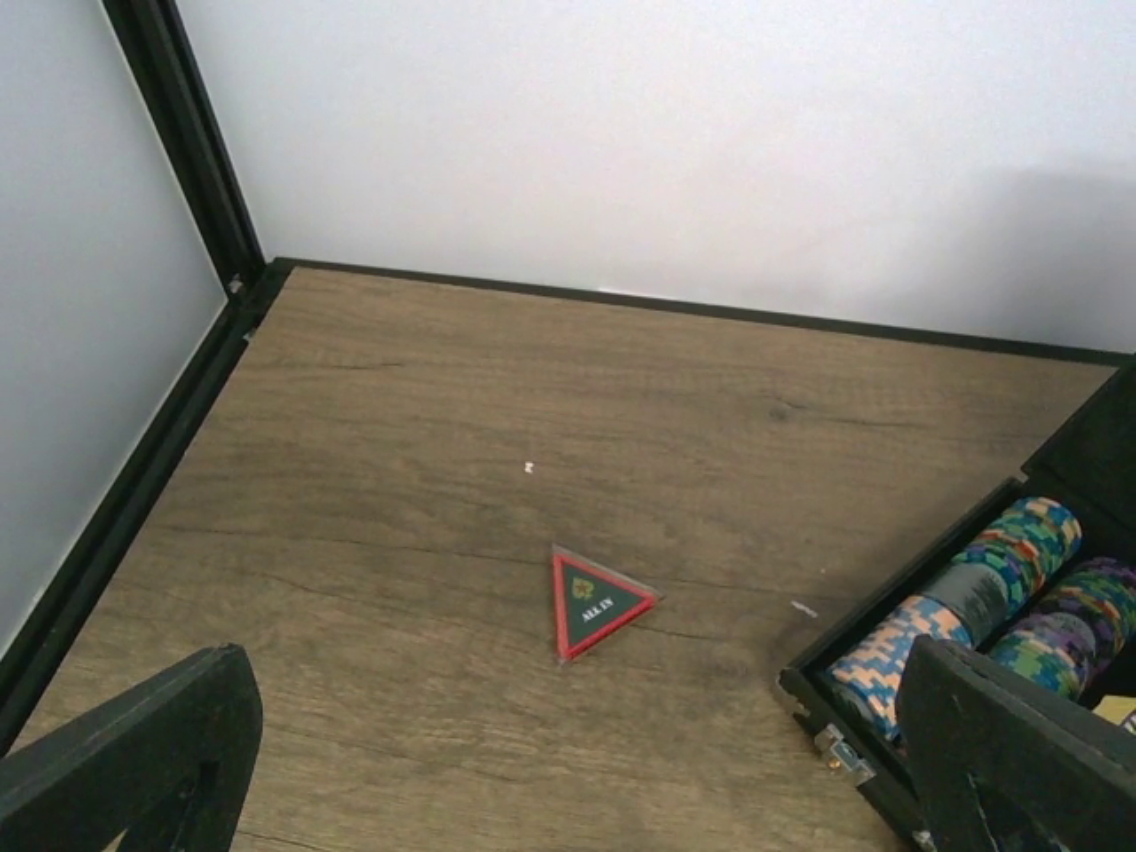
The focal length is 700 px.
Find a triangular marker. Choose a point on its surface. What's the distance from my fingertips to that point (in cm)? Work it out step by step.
Where the fingertips would meet: pixel (579, 685), depth ≈ 9.5 cm
Triangular marker: pixel (597, 599), depth ≈ 38.1 cm
Ahead = object depth - fingertip depth = 38.1 - 9.5 = 28.6 cm
Right of the fingertips ≈ 1.2 cm
Down from the fingertips ≈ 5.7 cm
Total distance = √(ahead² + right² + down²) = √(28.6² + 1.2² + 5.7²) = 29.2 cm
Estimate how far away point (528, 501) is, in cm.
42.4
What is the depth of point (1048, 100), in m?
0.419
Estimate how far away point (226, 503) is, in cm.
41.2
